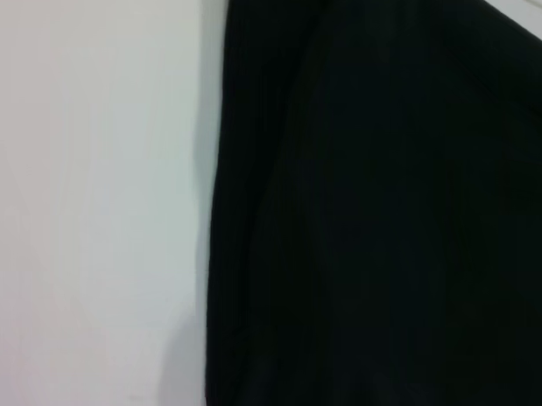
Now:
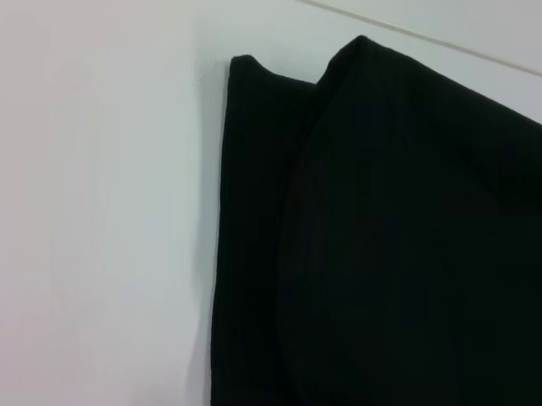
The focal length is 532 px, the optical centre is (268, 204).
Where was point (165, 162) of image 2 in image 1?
[165, 39]
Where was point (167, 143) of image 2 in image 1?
[167, 20]
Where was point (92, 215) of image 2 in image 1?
[90, 83]
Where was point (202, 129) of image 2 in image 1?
[203, 10]
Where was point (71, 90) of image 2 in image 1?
out of view
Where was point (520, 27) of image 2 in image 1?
out of view
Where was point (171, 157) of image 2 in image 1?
[171, 34]
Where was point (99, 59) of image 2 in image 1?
out of view
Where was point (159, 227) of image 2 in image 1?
[159, 103]
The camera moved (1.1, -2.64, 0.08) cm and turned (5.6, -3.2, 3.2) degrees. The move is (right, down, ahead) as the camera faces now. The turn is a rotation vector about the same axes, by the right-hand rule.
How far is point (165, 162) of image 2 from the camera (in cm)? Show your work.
Same point in image 1: (165, 39)
Lens distortion: small
Without the rotation = (165, 39) rotated by (-5.6, 3.2, -3.2) degrees = (190, 101)
Disparity in y = 101 − 162 = -61 px
Pixels from centre = 101 − 204 = -103 px
Depth = (focal length × move down − pixels from centre × move ahead) ÷ disparity = (532 × (-2.64) − (-103) × 0.08) ÷ (-61) = (-1404.48 − (-8.24)) ÷ (-61) = -1396.24 ÷ (-61) = 22.9 cm
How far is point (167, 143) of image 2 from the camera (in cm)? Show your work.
Same point in image 1: (167, 20)
Lens distortion: small
Without the rotation = (167, 20) rotated by (-5.6, 3.2, -3.2) degrees = (192, 83)
Disparity in y = 83 − 143 = -60 px
Pixels from centre = 83 − 204 = -121 px
Depth = (focal length × move down − pixels from centre × move ahead) ÷ disparity = (532 × (-2.64) − (-121) × 0.08) ÷ (-60) = (-1404.48 − (-9.68)) ÷ (-60) = -1394.8 ÷ (-60) = 23.2 cm
